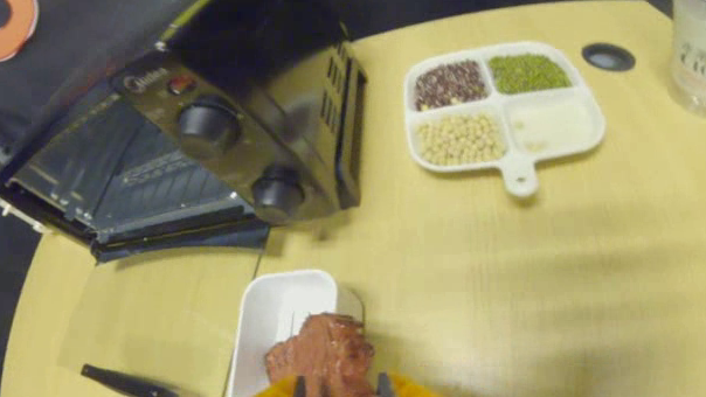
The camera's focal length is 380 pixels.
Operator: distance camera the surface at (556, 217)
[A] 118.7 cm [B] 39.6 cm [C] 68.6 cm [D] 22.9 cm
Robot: [D]
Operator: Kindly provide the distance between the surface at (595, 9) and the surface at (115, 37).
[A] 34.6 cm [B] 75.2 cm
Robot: [B]
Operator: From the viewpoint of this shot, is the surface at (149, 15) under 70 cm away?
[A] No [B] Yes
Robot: [B]
